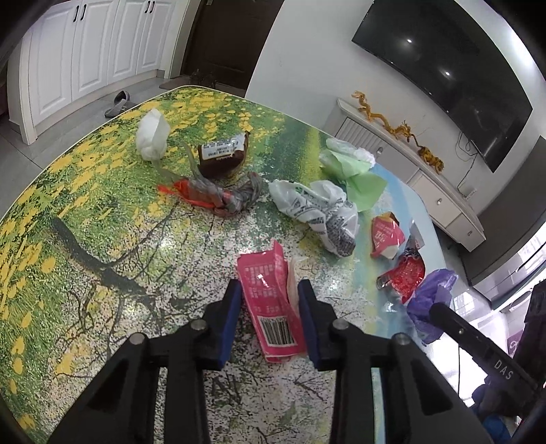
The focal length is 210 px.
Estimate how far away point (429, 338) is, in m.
0.141
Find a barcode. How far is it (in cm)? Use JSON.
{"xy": [275, 330], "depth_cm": 10.8}
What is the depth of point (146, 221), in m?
0.143
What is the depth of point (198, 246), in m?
0.148
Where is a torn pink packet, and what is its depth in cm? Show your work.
Location: (264, 270)
Endpoints: (247, 308), (287, 298)
Span in pixels = sqrt((287 - 247)**2 + (308 - 298)**2) = 41 px
Physical span ~ 2.4 cm
Depth = focal length * physical span / span in pixels = 210 * 2.4 / 41 = 12.3 cm
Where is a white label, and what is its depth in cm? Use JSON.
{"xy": [218, 148], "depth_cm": 16.9}
